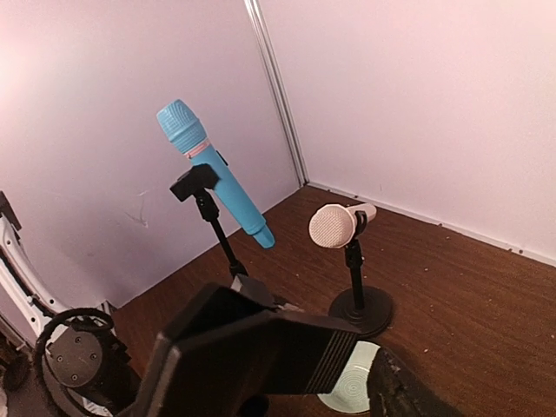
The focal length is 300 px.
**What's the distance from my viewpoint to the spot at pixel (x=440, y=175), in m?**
About 0.581 meters from the camera.

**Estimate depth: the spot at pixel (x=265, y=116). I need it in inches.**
It's roughly 34.1 inches from the lens.

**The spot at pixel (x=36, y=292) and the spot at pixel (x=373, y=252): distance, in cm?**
Roughly 59.9 centimeters in a straight line.

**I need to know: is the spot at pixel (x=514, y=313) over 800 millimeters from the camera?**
No

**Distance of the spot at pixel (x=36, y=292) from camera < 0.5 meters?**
Yes

